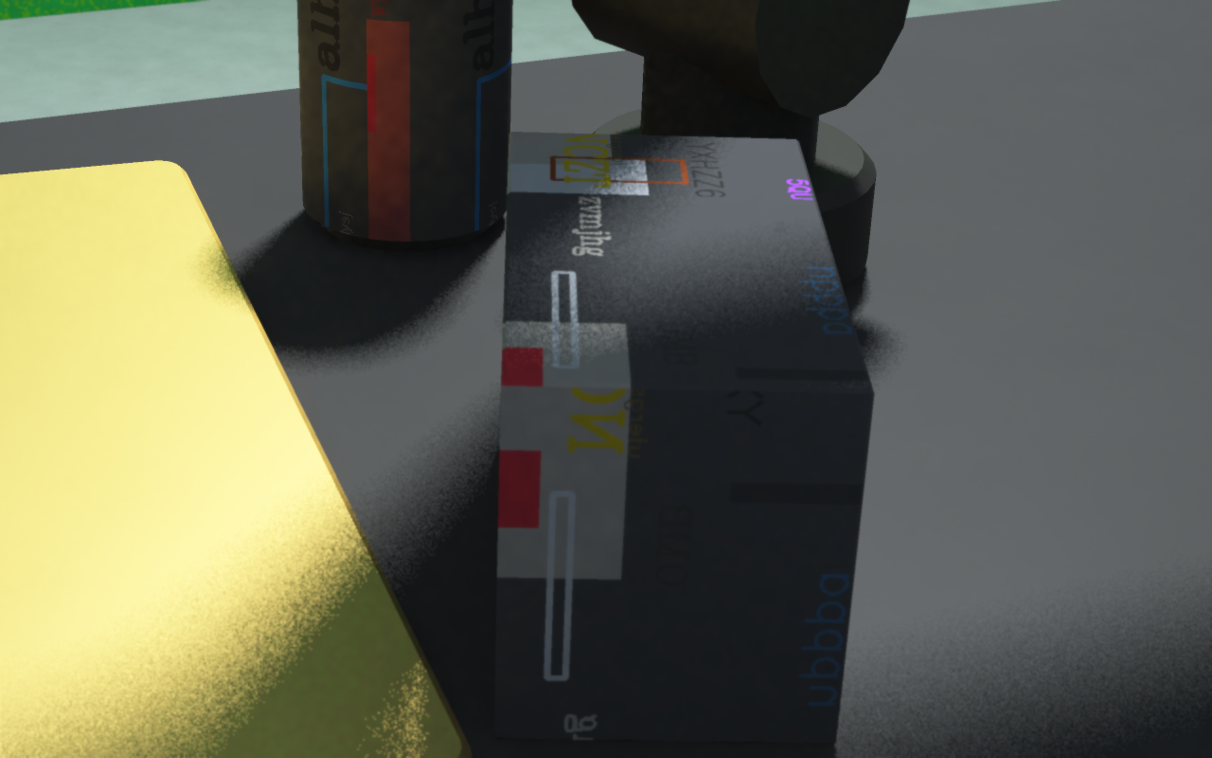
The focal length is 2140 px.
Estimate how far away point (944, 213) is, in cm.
69.5
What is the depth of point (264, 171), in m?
0.704
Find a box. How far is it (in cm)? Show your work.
Position in the image: (674, 444)
Endpoints: (500, 435), (868, 444)
Span in pixels = √((868 - 500)² + (444 - 435)²) = 368 px
True span ≈ 7.0 cm
Depth = focal length × true span / span in pixels = 2140 × 7.0 / 368 = 40.7 cm
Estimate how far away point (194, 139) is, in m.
0.726
